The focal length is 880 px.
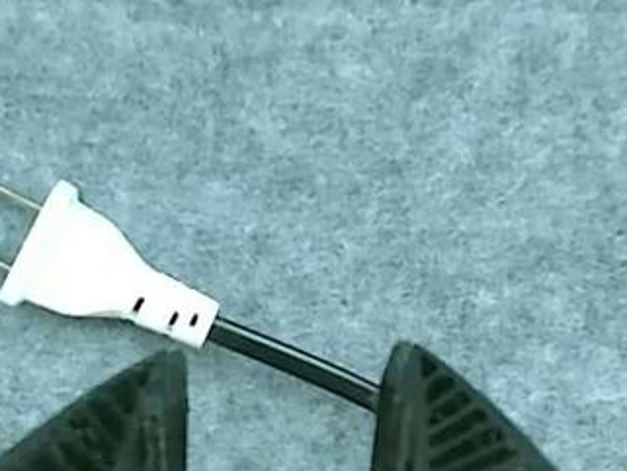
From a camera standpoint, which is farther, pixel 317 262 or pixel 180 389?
pixel 317 262

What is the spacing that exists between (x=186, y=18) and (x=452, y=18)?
2.04 inches

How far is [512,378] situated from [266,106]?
0.261ft

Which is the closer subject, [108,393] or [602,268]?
[108,393]

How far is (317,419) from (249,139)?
0.062 m

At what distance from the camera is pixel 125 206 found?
0.170m

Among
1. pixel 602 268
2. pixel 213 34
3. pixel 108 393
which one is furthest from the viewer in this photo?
pixel 602 268

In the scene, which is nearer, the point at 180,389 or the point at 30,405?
the point at 180,389

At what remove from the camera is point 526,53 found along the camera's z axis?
178 millimetres

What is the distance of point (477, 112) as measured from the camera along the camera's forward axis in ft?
0.586

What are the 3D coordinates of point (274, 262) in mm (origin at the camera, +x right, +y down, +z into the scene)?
(-8, 6, 178)

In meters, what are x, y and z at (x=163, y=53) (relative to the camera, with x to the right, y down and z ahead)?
(-0.028, -0.034, 0.164)

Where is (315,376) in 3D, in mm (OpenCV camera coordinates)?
(0, 29, 182)

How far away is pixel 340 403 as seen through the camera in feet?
0.618

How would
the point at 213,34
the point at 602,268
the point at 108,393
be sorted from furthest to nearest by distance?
the point at 602,268 → the point at 213,34 → the point at 108,393

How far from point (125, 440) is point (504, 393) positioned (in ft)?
0.358

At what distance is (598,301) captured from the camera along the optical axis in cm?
19.3

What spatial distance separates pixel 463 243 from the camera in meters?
0.185

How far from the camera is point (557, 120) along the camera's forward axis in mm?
182

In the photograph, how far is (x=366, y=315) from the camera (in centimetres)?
18.5

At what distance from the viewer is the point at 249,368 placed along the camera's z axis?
183mm

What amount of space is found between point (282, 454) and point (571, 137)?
0.089 metres

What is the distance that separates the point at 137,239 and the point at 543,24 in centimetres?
9.1
